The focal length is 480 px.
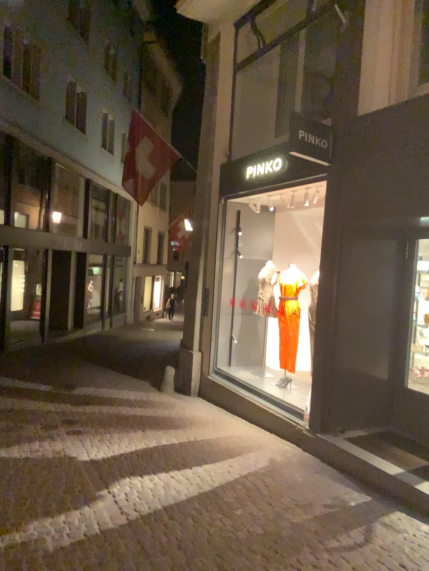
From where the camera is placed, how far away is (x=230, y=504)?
3852 mm

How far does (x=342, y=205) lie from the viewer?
497cm

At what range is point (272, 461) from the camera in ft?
15.7

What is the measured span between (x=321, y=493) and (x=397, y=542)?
2.84 ft

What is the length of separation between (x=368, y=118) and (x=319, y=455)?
3.44 meters

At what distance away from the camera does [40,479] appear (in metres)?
4.23

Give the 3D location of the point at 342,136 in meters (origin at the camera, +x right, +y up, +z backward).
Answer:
(1.34, 1.50, -4.98)

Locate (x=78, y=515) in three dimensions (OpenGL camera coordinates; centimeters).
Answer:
(-103, -179, -361)

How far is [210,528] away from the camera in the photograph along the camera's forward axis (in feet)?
11.3

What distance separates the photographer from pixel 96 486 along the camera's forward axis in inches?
163

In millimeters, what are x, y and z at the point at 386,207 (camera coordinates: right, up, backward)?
(1617, 673, -4465)

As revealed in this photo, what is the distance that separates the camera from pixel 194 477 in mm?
4363

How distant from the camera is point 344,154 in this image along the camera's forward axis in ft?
16.2

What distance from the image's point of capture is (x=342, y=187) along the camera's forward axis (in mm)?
4961
